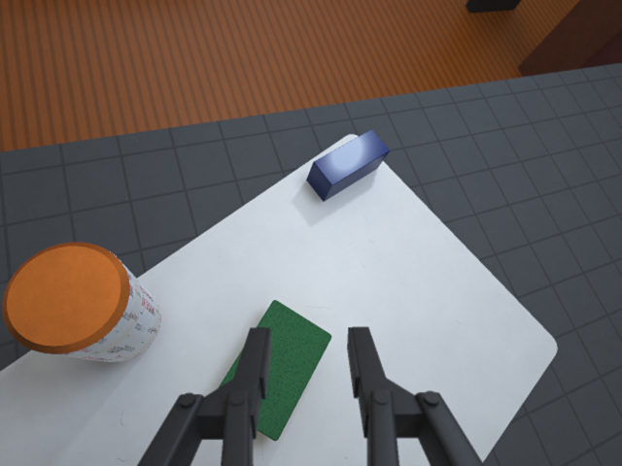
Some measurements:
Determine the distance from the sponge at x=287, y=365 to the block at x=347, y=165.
around 205 millimetres

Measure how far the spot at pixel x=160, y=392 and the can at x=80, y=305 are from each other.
around 136 millimetres

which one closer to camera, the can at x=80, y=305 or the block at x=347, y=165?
the can

